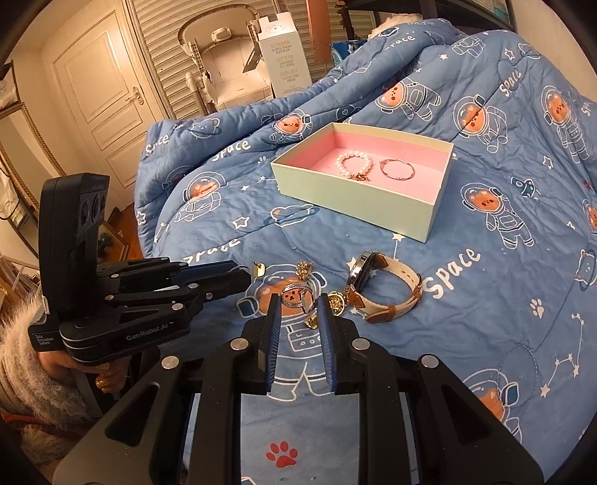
Input: Pick the farther one: the spot at (406, 338) or the spot at (272, 242).
[a] the spot at (272, 242)
[b] the spot at (406, 338)
Output: a
Input: Pick the farther one: the spot at (288, 64) or the spot at (121, 155).
[a] the spot at (288, 64)
[b] the spot at (121, 155)
Output: b
Input: Pick the farther one: the spot at (453, 272) or the spot at (230, 135).
[a] the spot at (230, 135)
[b] the spot at (453, 272)
Output: a
Input: Would the spot at (205, 319) be more than 400 mm from the camera in this shot?
[a] Yes
[b] No
Output: b
Input: How far is it from the spot at (230, 135) over to the spot at (205, 319)?
[a] 329 mm
[b] 175 mm
Output: a
Input: Now find how far the spot at (406, 338) is from the spot at (272, 242).
[a] 298 mm
[b] 163 mm
Output: b
Input: Could you work out the distance between the spot at (121, 155) and the spot at (288, 64)?
[a] 2942 mm
[b] 2009 mm
Output: b
